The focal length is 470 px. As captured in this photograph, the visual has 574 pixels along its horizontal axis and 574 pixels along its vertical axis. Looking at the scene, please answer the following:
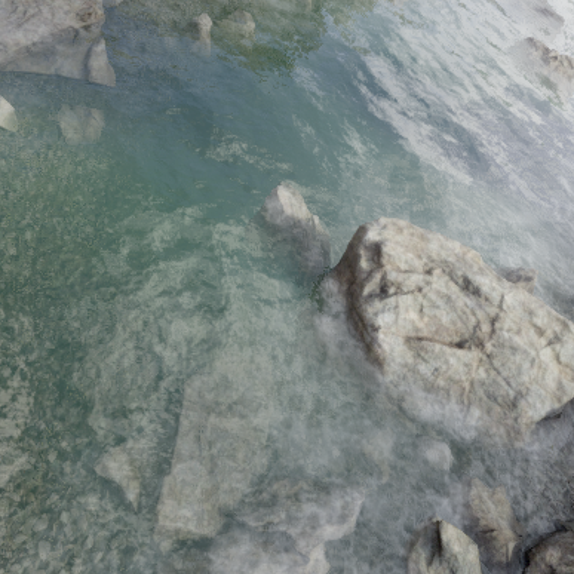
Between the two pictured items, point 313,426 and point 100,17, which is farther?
point 100,17

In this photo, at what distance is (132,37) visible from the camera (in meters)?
15.6

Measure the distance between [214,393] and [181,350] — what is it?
1.34 m

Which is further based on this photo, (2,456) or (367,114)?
(367,114)

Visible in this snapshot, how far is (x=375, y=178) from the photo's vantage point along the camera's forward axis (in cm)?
1878

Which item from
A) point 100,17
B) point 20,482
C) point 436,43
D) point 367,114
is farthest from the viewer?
point 436,43

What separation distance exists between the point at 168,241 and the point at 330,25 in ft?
53.9

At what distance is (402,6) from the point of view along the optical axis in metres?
27.1

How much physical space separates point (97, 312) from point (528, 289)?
12.9 metres

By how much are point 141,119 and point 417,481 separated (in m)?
12.6

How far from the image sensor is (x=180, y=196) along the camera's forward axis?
45.6 ft

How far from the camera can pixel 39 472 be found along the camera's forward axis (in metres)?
9.00

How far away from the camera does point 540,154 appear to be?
2469 cm

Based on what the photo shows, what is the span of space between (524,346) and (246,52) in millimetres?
14593

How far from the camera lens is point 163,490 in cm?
946

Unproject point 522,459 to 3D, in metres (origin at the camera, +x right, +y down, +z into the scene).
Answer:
(5.60, 4.03, 12.77)

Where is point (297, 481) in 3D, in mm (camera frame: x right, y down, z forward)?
(147, 3983, 10618)

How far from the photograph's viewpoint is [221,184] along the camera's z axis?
14895mm

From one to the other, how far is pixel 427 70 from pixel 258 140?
13.4m

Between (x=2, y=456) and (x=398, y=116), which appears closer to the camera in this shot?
(x=2, y=456)

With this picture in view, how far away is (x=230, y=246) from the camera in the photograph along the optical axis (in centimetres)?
1387

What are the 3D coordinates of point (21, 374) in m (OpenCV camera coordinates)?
(-5.55, 1.80, 9.67)

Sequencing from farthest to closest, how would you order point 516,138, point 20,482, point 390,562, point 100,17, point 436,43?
point 436,43 > point 516,138 > point 100,17 > point 390,562 > point 20,482
